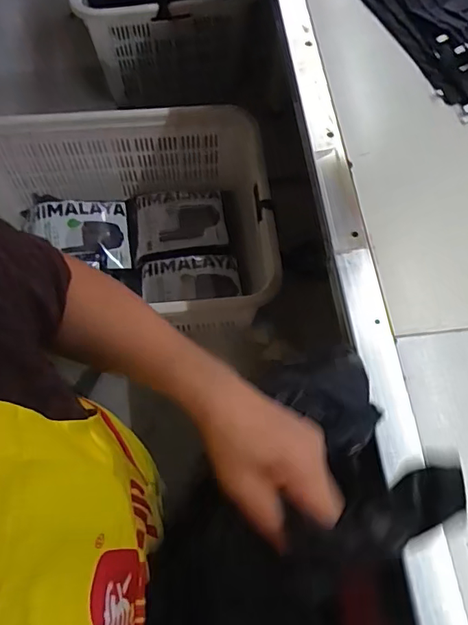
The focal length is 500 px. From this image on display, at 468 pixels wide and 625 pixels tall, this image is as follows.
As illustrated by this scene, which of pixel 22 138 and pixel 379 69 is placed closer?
pixel 379 69

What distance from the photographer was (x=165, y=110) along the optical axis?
1.268 meters

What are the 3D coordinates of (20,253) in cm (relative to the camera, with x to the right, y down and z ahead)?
(-14.0, -3.9, 33.0)

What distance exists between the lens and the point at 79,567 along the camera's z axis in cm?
28.1

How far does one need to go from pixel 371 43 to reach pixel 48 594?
33.05 inches

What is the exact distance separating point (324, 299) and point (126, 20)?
39.31 inches

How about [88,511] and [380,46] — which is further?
[380,46]

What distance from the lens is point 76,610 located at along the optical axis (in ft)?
0.908

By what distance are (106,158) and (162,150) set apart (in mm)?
159

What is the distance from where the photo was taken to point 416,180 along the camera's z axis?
71.5 cm

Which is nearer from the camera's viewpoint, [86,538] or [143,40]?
[86,538]

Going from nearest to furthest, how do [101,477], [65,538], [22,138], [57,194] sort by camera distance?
[65,538]
[101,477]
[22,138]
[57,194]

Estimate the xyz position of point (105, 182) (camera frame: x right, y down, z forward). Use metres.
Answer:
(-0.375, -0.379, 1.459)

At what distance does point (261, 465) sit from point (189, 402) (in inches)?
2.60

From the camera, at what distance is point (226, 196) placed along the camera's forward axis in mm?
1515

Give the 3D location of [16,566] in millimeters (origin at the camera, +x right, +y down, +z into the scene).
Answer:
(-104, 120, 238)

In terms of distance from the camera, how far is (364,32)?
0.795 meters

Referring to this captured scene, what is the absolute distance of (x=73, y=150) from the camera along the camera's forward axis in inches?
53.23

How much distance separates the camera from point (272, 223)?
118.2cm

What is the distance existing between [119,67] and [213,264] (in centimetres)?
77.4

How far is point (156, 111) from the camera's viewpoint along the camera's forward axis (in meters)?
1.270

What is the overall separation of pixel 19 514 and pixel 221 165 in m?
1.301

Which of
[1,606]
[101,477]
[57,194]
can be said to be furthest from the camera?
[57,194]
